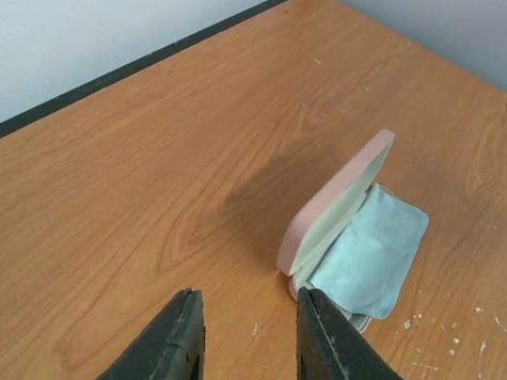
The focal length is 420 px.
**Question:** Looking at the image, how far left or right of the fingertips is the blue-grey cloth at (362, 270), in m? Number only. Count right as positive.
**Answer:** 0.101

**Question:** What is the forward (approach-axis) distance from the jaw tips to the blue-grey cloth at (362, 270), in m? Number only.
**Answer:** 0.227

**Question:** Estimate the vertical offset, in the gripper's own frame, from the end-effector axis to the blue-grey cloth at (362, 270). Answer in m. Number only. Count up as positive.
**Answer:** -0.169

